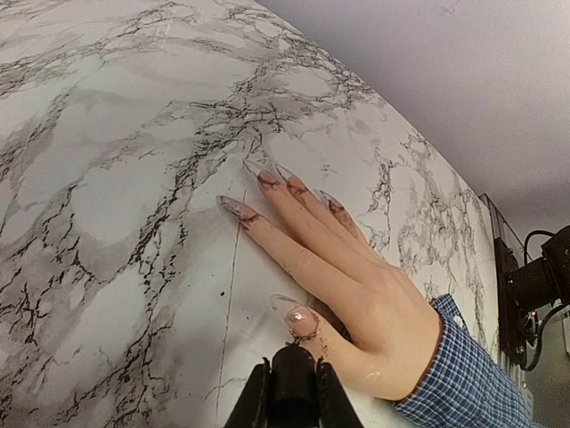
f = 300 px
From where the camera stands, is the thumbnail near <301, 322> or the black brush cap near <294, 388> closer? The black brush cap.
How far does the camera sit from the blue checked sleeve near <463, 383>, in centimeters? Approximately 13.8 cm.
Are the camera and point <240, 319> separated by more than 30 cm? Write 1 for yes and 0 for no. 0
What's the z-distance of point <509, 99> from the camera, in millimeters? Approximately 364 mm.
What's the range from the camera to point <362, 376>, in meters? Approximately 0.135 m.
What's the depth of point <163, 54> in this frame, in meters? Approximately 0.214 m.
